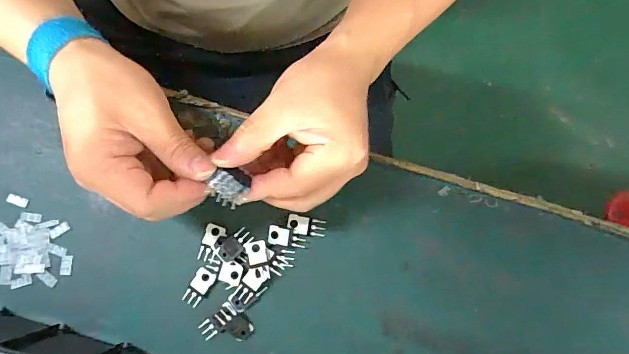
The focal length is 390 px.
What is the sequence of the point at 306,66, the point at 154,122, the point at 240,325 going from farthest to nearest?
the point at 240,325, the point at 306,66, the point at 154,122

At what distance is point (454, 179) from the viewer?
32.7 cm

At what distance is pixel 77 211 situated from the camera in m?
0.329

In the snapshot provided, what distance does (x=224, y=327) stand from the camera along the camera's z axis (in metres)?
0.306

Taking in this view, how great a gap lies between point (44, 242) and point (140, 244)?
8.1cm

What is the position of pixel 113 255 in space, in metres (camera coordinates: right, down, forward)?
(-0.166, 0.064, 0.322)

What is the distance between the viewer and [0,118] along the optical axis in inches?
13.57

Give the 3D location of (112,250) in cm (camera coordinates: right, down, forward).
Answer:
(-16.7, 6.0, 32.3)

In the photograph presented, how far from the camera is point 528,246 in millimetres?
323

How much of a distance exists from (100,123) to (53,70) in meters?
0.056

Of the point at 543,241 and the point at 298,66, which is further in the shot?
the point at 543,241

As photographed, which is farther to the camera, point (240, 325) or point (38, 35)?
point (240, 325)

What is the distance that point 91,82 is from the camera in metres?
0.235

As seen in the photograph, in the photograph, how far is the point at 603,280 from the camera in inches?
12.84

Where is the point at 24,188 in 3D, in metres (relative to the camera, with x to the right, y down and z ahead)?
(-0.247, 0.010, 0.332)

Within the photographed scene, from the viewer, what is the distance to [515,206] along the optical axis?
0.322m

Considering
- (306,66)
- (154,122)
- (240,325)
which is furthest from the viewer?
(240,325)

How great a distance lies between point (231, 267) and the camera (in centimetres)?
31.0

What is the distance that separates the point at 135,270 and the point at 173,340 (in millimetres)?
64

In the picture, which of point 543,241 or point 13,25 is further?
point 543,241

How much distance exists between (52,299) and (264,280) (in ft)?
0.571

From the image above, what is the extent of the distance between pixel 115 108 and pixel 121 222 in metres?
0.128

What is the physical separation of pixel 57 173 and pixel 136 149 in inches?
5.54
